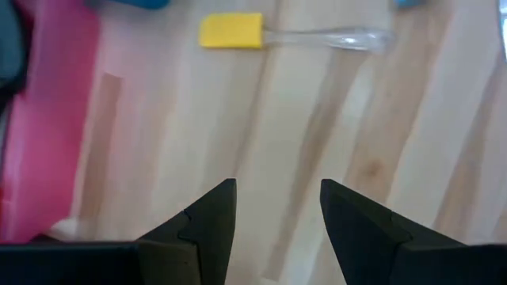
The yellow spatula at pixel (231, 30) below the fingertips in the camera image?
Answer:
no
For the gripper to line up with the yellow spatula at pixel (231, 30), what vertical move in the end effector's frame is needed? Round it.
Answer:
7 centimeters up
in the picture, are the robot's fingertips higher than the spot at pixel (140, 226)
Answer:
yes
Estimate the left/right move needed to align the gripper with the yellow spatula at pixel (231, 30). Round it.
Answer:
3 centimeters left
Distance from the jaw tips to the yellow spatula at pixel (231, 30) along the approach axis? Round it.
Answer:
around 16 centimeters
